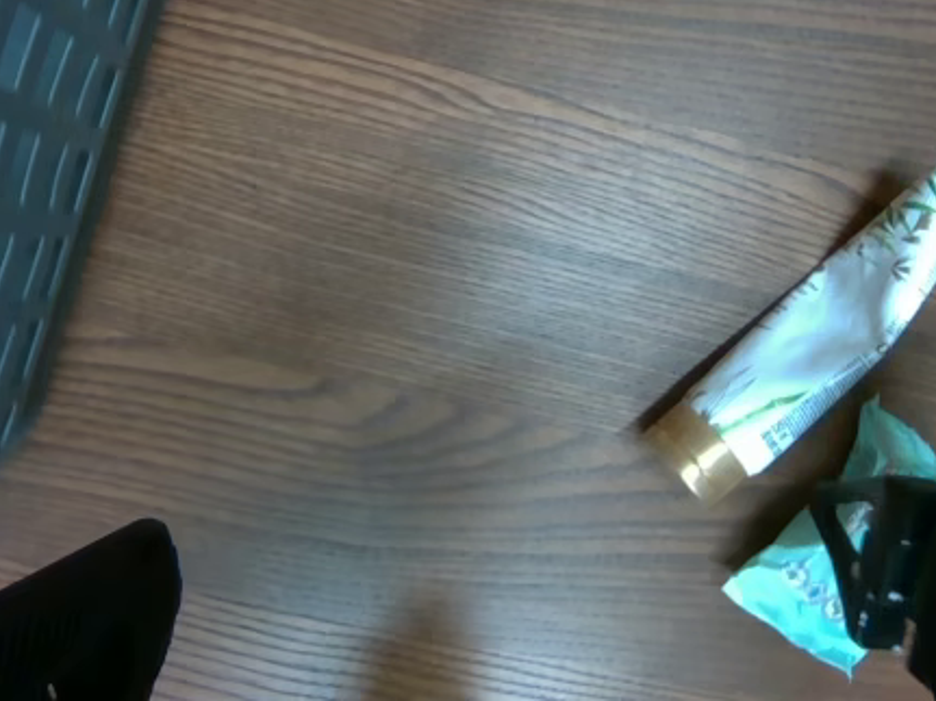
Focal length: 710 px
For the TCP to reach the grey plastic basket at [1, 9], what translation is needed in the TCP frame?
164 mm to the left / 62 mm up / 161 mm forward
How far are the pincers' tips from the tube?
280 mm
